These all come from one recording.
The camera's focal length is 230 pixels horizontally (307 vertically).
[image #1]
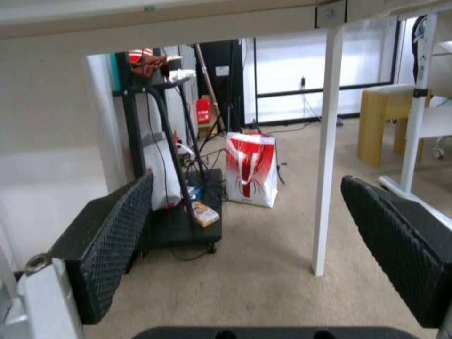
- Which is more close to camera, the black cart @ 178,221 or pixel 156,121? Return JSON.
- {"value": "black cart @ 178,221"}
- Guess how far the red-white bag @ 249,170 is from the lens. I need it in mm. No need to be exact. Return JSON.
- {"value_mm": 1286}
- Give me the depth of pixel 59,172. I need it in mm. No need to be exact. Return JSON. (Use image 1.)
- {"value_mm": 859}
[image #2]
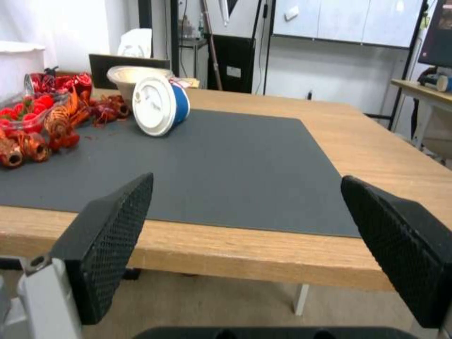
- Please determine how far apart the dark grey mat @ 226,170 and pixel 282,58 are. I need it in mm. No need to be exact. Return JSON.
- {"value_mm": 2721}
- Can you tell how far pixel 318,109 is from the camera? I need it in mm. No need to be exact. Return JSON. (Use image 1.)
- {"value_mm": 2873}
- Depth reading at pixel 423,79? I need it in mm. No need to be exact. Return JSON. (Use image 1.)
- {"value_mm": 1075}
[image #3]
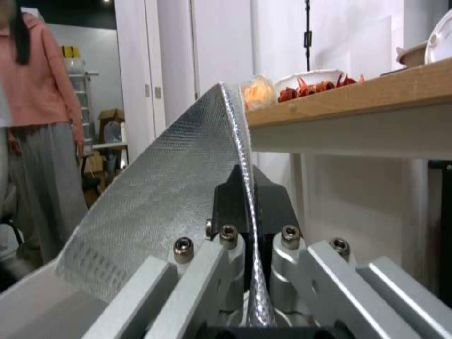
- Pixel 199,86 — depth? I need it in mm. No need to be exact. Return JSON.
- {"value_mm": 1302}
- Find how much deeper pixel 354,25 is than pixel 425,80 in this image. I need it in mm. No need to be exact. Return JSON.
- {"value_mm": 727}
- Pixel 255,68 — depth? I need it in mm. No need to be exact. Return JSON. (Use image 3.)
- {"value_mm": 1515}
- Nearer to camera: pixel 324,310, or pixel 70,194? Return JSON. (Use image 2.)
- {"value": "pixel 70,194"}
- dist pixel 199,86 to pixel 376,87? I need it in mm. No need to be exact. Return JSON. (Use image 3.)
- {"value_mm": 1173}
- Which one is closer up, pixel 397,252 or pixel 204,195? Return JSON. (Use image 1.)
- {"value": "pixel 397,252"}
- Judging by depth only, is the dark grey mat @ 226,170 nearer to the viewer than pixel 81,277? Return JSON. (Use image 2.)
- {"value": false}
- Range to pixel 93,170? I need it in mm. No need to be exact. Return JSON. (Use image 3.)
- {"value_mm": 2961}
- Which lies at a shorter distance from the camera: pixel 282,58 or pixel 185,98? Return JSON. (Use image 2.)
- {"value": "pixel 185,98"}
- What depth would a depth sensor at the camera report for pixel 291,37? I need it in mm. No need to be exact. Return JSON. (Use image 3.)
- {"value_mm": 1217}
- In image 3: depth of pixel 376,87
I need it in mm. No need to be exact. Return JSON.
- {"value_mm": 209}
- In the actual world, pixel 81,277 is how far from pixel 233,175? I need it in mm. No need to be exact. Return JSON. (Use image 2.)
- {"value_mm": 280}
